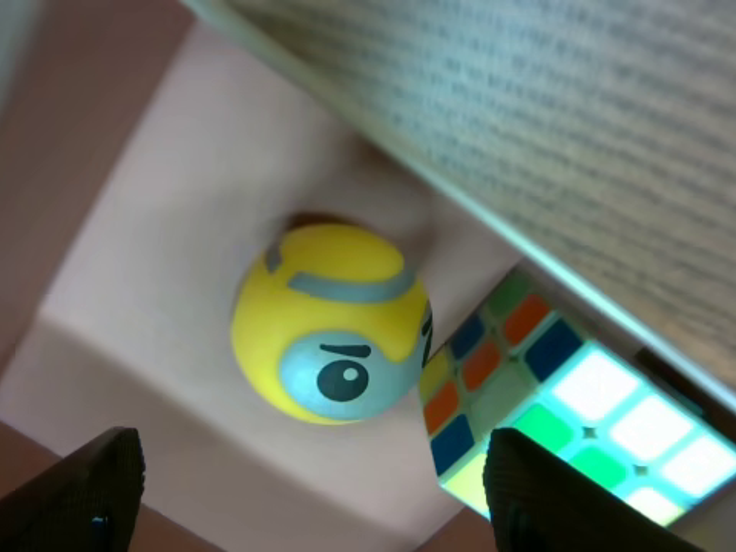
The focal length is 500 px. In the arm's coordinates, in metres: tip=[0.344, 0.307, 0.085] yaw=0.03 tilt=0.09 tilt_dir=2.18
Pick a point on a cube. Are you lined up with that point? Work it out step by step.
Cube: pixel (522, 373)
Where the gripper would land: (311, 370)
Gap right in the image ~ 0.056 m
Gap up in the image ~ -0.006 m
Image right, in the arm's axes = (cos(yaw), sin(yaw)) = (cos(0.03), sin(0.03)) = (1.000, 0.030)
Image up, in the arm's axes = (-sin(yaw), cos(yaw)) = (-0.030, 1.000)
Move = gap right * image right + gap up * image up = 0.056 * (1.000, 0.030) + (-0.006) * (-0.030, 1.000) = (0.056, -0.004) m
New position = tip + move = (0.344, 0.307) + (0.056, -0.004) = (0.400, 0.303) m
Length of the move = sqrt(0.056**2 + (-0.004)**2) = 0.056 m
Lined up (within 0.02 m)? 0.056 >= 0.02, so no
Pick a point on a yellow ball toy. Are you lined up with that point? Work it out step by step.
Yellow ball toy: pixel (331, 322)
Where the gripper would land: (311, 370)
Gap right in the image ~ 0.005 m
Gap up in the image ~ 0.012 m
Image right, in the arm's axes = (cos(yaw), sin(yaw)) = (cos(0.03), sin(0.03)) = (1.000, 0.030)
Image up, in the arm's axes = (-sin(yaw), cos(yaw)) = (-0.030, 1.000)
Move = gap right * image right + gap up * image up = 0.005 * (1.000, 0.030) + 0.012 * (-0.030, 1.000) = (0.005, 0.012) m
New position = tip + move = (0.344, 0.307) + (0.005, 0.012) = (0.349, 0.319) m
Length of the move = sqrt(0.005**2 + 0.012**2) = 0.013 m
Lined up (within 0.02 m)? 0.013 < 0.02, so yes
